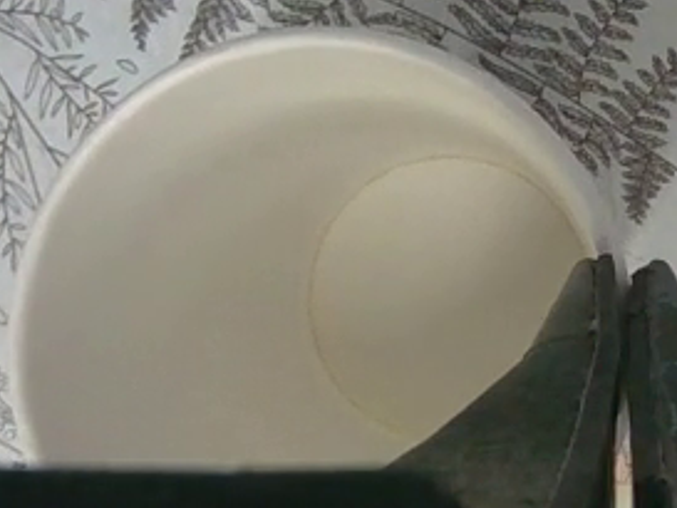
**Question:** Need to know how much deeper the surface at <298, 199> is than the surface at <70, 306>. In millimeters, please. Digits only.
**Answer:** 30

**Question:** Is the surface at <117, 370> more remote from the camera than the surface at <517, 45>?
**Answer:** Nope.

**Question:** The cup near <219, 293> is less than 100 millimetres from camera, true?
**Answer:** Nope.

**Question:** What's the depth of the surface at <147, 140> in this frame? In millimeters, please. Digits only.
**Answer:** 167

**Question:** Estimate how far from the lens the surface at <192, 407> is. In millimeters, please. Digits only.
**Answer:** 192

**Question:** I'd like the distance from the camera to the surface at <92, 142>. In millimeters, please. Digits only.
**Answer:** 162

